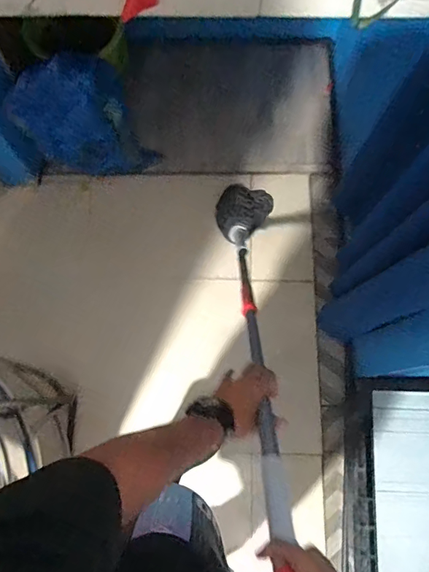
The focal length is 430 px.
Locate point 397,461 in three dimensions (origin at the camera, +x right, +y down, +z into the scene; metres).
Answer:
(0.531, 0.517, 1.259)

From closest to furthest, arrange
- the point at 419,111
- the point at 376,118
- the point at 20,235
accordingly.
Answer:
the point at 419,111
the point at 376,118
the point at 20,235

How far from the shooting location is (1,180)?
159.7 centimetres

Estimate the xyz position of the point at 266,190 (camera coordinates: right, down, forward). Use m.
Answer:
(0.187, -0.338, 1.631)

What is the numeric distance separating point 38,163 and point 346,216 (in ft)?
3.63

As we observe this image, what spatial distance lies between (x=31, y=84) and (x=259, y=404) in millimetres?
1287

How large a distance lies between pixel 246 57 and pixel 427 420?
139.4cm

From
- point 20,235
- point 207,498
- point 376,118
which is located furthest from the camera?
point 20,235

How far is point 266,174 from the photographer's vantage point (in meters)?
1.65

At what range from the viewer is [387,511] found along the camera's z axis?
1.23m

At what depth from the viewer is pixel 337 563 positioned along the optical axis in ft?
4.35

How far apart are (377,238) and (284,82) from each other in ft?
3.06

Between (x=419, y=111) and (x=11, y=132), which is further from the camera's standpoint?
(x=11, y=132)

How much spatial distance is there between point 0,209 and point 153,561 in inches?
57.39

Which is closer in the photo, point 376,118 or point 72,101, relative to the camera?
point 376,118

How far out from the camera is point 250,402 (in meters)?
0.65

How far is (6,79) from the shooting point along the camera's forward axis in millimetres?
1349

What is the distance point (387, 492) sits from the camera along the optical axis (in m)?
1.24

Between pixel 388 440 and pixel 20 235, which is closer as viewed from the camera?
pixel 388 440

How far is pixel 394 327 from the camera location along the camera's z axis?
117.6 centimetres

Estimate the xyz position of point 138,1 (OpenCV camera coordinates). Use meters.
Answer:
(-0.148, -0.543, 0.878)

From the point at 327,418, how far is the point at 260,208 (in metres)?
0.78

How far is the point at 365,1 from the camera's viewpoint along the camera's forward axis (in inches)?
36.33
